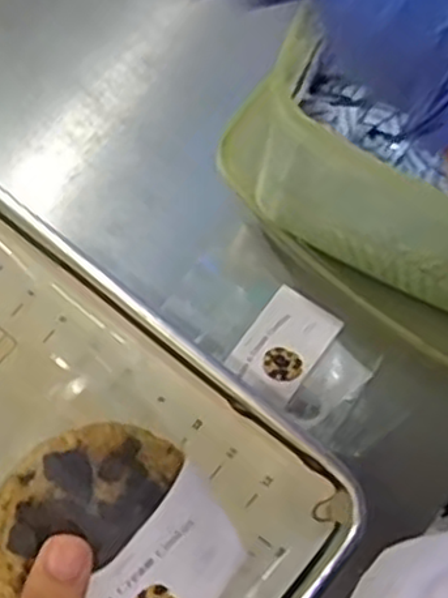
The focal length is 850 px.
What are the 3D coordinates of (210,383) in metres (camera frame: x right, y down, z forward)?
(-0.008, 0.048, 0.481)

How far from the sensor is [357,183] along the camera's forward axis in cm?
49.8

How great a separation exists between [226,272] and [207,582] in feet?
1.036

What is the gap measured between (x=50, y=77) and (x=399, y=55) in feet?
1.222

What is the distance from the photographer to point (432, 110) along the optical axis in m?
0.323

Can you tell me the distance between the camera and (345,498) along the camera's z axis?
0.462 m

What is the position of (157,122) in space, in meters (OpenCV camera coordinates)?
(-0.049, -0.123, 0.626)

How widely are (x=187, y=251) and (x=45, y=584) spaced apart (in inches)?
14.37

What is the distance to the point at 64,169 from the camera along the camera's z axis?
592 mm

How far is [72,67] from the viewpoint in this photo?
2.082ft

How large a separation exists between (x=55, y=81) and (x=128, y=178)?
0.095 metres

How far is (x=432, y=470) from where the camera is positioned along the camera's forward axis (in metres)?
0.532

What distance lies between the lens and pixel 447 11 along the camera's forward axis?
0.305m

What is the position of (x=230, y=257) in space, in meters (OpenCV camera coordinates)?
(0.003, -0.026, 0.586)

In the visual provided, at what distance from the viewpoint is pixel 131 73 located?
2.096ft

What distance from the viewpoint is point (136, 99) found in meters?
0.631

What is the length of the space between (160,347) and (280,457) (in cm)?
9.2
